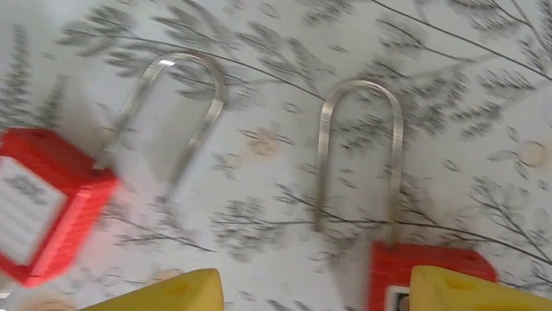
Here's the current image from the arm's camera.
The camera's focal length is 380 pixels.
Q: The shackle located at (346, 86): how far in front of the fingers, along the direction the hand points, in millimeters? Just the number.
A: 64
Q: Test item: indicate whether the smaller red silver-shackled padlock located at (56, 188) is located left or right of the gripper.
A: left
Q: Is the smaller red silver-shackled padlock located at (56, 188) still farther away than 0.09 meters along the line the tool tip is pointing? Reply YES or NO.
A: NO
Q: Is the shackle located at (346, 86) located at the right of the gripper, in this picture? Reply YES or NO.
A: YES
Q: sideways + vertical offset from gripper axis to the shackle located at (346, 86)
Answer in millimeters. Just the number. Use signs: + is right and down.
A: 12, -32
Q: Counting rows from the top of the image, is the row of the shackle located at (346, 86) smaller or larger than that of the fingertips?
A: smaller
